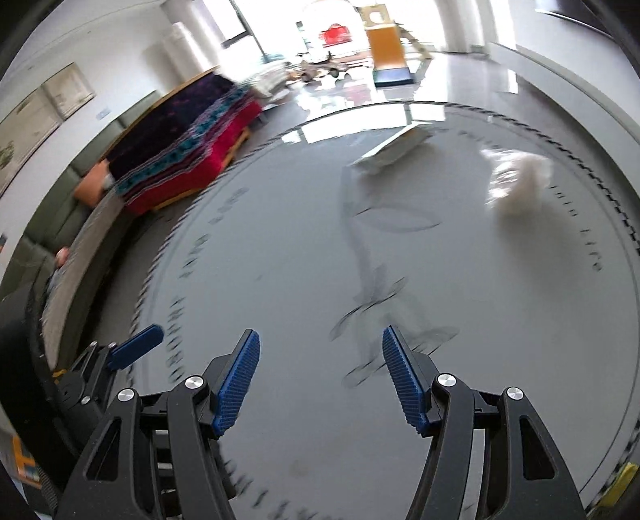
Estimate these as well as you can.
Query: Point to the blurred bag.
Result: [523, 182]
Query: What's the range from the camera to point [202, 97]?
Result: 1148 mm
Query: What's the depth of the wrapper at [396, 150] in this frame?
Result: 285 mm
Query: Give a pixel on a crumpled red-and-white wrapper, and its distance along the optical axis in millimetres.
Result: no crumpled red-and-white wrapper in view
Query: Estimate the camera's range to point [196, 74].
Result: 2296 mm
